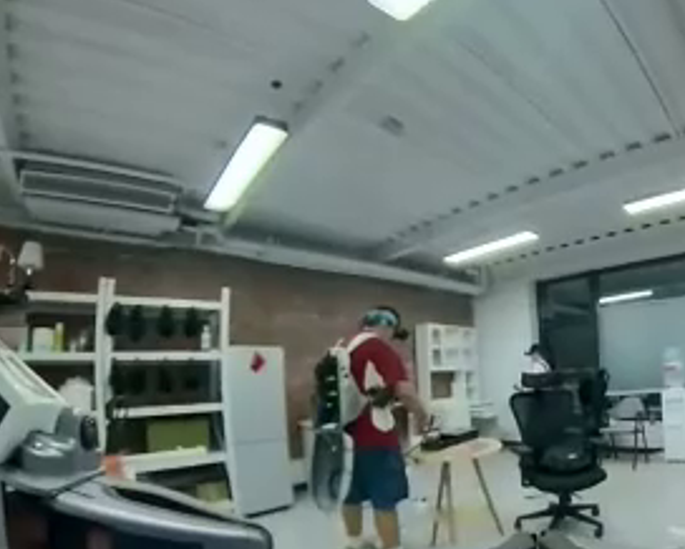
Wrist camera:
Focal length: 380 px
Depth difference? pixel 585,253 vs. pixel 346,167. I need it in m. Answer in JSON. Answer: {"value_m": 0.99}
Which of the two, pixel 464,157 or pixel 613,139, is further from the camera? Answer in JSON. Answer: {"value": "pixel 464,157"}
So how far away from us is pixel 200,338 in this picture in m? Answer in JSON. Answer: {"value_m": 3.69}
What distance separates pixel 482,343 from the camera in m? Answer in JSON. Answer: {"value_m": 5.79}
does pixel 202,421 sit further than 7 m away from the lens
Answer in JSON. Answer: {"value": false}
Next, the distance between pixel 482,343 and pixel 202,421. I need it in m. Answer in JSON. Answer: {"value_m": 4.12}
